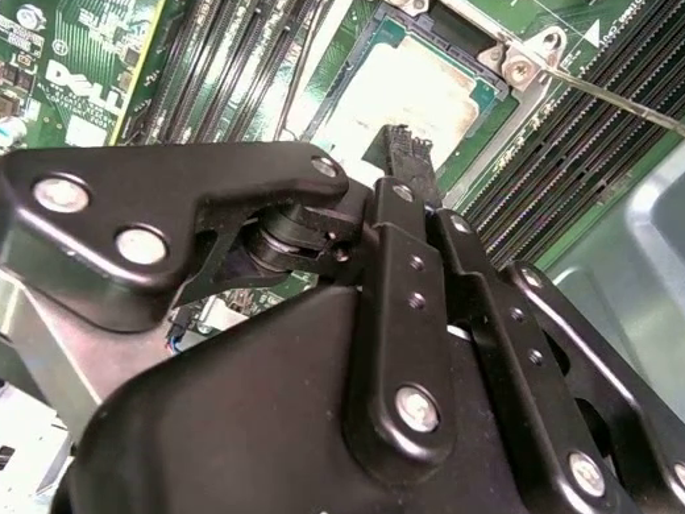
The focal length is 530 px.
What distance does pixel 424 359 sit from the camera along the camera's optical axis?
0.077 metres

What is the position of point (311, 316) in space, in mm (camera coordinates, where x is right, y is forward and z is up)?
(-5, 83, -9)

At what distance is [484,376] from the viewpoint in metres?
0.093

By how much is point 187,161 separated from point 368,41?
9.6cm

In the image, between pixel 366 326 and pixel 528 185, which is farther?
pixel 528 185

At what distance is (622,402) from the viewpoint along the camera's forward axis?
10.4 centimetres

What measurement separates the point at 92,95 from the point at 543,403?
0.183 m

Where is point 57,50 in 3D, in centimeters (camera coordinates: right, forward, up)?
(-9.9, 18.1, 7.1)

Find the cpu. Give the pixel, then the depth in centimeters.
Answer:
(389, 94), 17.4 centimeters

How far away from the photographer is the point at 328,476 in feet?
0.203

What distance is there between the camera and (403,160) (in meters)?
0.158

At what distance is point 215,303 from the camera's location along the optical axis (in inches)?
9.44

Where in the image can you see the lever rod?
[626,107]

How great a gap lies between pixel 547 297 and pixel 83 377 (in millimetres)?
99

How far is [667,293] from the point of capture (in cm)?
16.5

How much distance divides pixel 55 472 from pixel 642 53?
0.293m

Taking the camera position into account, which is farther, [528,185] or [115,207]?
[528,185]

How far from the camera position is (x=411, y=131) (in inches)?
7.11

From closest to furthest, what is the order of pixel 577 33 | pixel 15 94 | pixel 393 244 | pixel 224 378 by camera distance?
pixel 224 378
pixel 393 244
pixel 577 33
pixel 15 94
